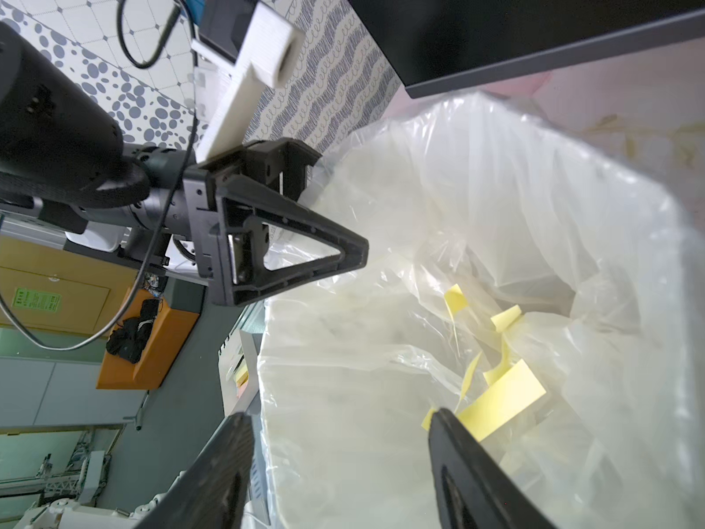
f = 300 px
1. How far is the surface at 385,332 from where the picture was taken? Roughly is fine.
About 10 inches.
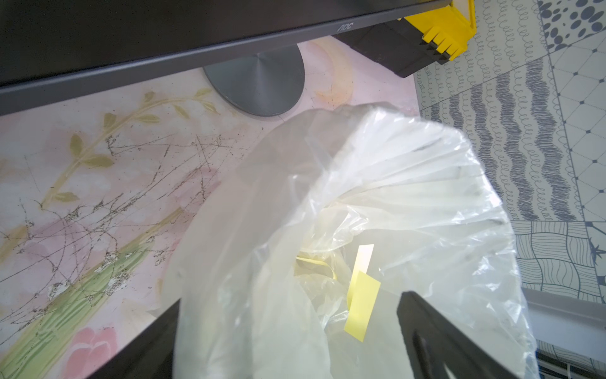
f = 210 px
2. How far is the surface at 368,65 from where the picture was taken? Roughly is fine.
About 21 inches.
